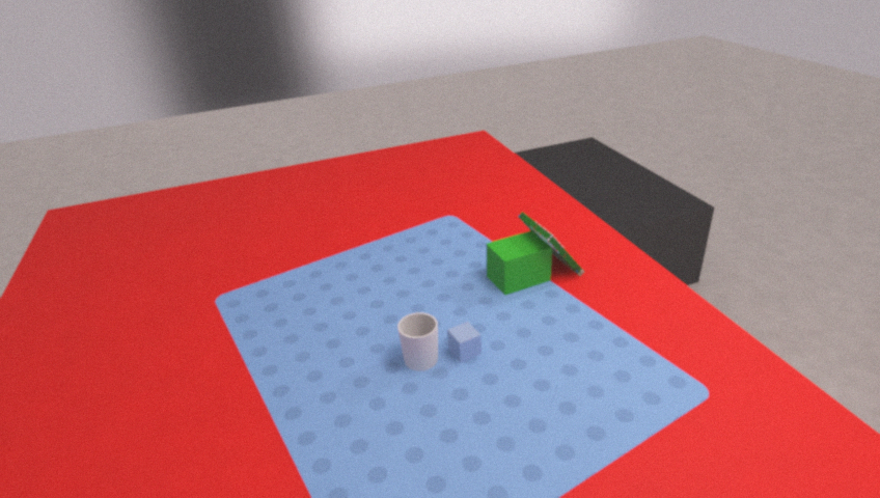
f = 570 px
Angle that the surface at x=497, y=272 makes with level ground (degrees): 90
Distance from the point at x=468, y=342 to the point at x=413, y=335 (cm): 7.5
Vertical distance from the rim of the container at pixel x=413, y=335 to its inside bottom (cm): 4.9
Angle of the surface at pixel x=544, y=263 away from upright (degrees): 0
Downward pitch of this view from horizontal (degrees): 31
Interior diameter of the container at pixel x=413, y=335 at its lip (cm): 4.5
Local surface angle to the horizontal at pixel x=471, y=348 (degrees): 90
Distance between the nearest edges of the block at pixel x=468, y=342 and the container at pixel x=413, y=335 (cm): 1.6
